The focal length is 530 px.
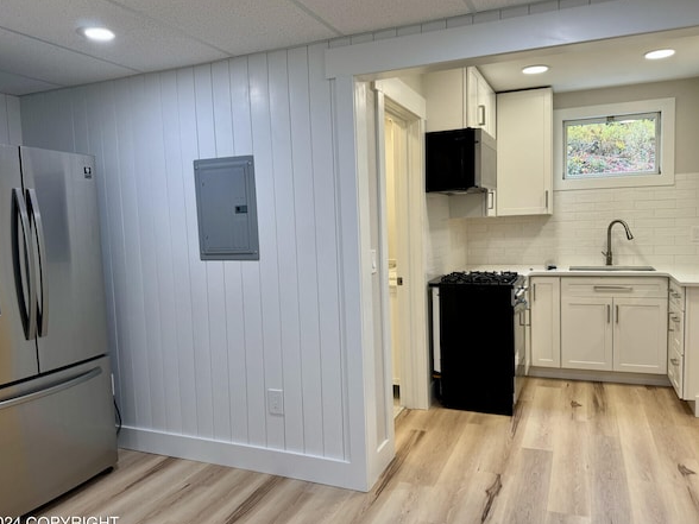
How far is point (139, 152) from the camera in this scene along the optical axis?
2961 mm

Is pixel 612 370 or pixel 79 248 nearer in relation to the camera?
pixel 79 248

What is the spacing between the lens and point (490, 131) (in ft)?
13.4

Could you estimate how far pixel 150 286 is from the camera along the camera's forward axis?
3.02m

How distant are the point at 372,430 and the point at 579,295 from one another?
7.36ft

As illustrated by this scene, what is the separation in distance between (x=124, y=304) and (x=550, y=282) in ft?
10.0

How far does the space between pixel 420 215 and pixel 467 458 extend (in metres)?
1.52

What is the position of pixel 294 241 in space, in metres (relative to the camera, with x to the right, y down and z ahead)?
(-0.27, -0.10, 2.63)

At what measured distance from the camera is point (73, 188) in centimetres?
270

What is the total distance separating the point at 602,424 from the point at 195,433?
2454 millimetres

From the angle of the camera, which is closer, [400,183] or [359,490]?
[359,490]

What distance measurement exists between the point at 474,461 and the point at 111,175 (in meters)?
2.59

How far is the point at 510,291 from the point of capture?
3.36 m

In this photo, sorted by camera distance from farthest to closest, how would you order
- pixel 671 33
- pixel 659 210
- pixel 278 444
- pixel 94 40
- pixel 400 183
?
pixel 659 210 > pixel 400 183 > pixel 278 444 > pixel 94 40 > pixel 671 33

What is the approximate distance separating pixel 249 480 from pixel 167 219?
146cm

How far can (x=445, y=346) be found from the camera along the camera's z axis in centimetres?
360

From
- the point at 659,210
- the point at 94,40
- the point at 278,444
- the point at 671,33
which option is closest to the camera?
the point at 671,33

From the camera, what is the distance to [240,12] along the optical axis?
2079mm

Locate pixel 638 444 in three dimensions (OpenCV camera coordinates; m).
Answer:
(1.63, 1.03, 2.98)

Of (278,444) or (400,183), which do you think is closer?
(278,444)

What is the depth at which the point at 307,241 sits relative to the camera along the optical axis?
102 inches

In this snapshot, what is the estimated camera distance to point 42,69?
272 cm

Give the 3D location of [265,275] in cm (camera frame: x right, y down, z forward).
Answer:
(-43, 7, 271)
